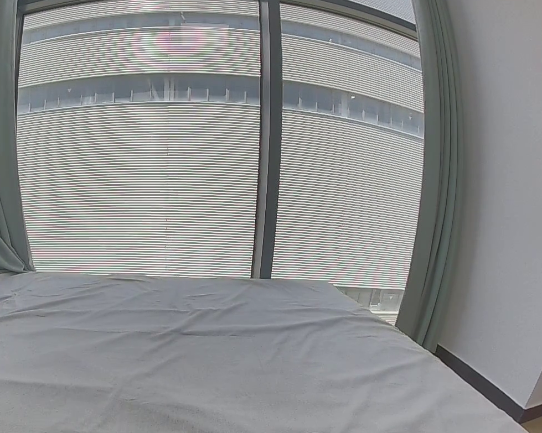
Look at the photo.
What depth does the camera see point (243, 421) at in mm?
416
From where the camera sits, does point (419, 177) lie nearer than point (391, 404)? Return a boolean.
false
I want to know how far point (236, 369) is from the camera. I need it in mm.
594
Say which is nearer to the lens: point (12, 330) or point (331, 113).
point (12, 330)
Tell me the distance from the viewpoint to point (73, 128). I need it in mm.
1292
